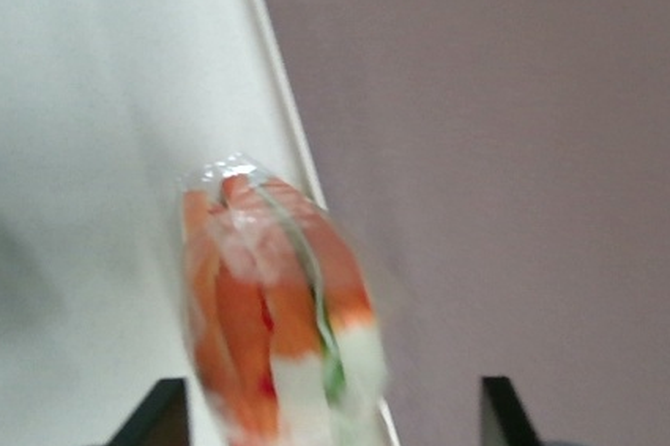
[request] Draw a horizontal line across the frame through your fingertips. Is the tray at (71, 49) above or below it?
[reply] above
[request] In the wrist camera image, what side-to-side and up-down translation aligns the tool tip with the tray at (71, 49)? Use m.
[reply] left: 0.111 m and up: 0.095 m
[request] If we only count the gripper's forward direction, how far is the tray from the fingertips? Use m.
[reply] approx. 0.094 m
